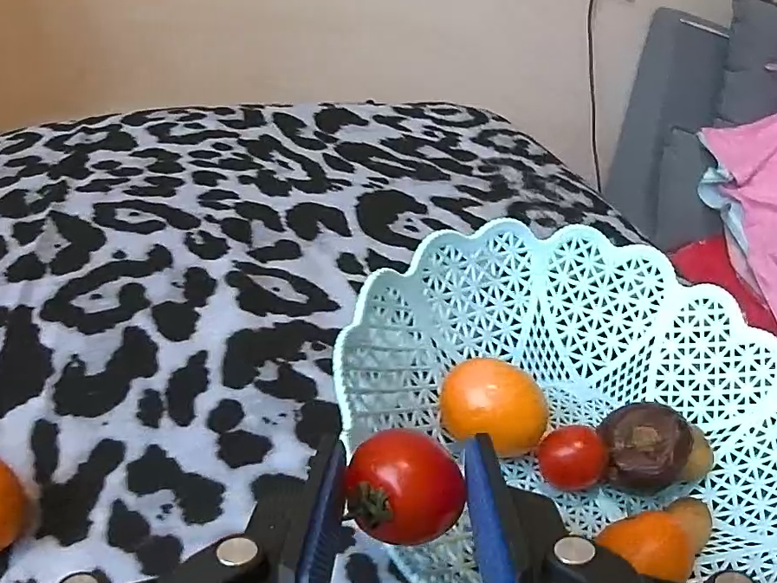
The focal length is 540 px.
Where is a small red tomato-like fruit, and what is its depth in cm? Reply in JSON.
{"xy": [403, 486], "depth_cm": 11.5}
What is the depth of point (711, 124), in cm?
116.7
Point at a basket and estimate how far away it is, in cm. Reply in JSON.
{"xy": [600, 322], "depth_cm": 26.4}
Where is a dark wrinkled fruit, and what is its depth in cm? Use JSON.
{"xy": [649, 439], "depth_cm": 19.8}
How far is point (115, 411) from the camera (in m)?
0.201
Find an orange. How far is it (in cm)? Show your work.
Location: (485, 397)
Edge pixels: (441, 385), (546, 426)
Span in the image = √((546 - 441)² + (426 - 385)²) = 113 px
True span ≈ 4.5 cm
Distance from the camera = focal length × true span / span in the image = 540 × 4.5 / 113 = 21.5 cm
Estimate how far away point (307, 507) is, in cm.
9.1
